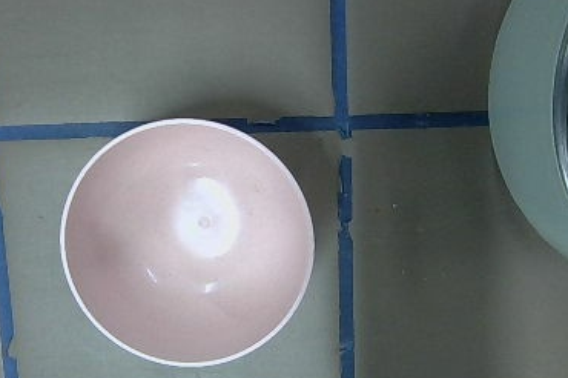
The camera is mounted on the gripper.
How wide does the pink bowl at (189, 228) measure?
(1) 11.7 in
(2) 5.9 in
2
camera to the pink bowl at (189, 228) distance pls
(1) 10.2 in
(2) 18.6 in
2
